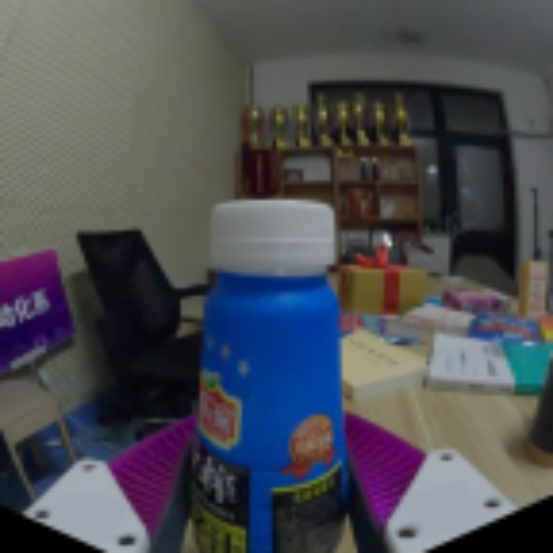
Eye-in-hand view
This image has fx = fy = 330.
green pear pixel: Can't see any green pear
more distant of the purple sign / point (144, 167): Point (144, 167)
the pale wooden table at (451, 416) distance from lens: 34 cm
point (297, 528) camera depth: 8 cm
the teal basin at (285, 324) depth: Not in frame
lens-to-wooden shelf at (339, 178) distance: 326 cm
